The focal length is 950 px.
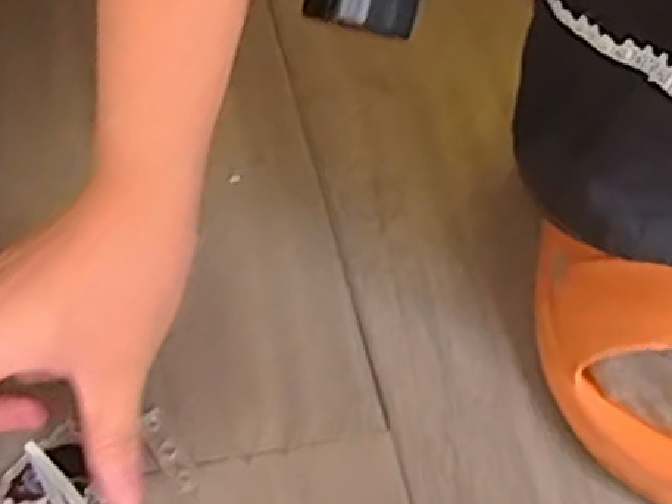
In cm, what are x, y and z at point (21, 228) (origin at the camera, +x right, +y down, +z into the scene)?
(-13.8, -1.0, 41.9)

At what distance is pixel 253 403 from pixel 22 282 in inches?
4.10

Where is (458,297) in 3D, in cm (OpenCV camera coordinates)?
(5.3, 2.0, 40.9)

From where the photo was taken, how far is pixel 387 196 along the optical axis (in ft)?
1.47

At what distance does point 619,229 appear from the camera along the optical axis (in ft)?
1.03

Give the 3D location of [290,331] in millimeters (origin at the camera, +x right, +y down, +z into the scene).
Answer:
(-19, 33, 392)

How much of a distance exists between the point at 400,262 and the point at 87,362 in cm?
15.6

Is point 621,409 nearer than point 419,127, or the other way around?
point 621,409

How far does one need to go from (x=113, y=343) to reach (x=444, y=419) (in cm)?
13.6

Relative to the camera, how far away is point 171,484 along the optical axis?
1.137 ft

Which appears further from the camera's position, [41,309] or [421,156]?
[421,156]

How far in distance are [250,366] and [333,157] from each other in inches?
4.93

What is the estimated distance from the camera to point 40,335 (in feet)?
1.00

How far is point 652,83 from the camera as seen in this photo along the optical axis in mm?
293

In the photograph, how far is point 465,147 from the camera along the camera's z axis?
48.4 centimetres

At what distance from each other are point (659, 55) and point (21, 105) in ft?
0.99

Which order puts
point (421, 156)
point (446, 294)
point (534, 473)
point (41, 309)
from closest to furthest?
point (41, 309) → point (534, 473) → point (446, 294) → point (421, 156)

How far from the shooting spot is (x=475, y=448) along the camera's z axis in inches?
14.48

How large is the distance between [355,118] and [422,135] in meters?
0.04

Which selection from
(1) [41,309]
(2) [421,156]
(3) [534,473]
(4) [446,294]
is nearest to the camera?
(1) [41,309]

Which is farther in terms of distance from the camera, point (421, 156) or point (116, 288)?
point (421, 156)

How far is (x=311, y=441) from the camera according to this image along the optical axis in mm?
363

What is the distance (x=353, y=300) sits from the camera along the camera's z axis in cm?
40.6
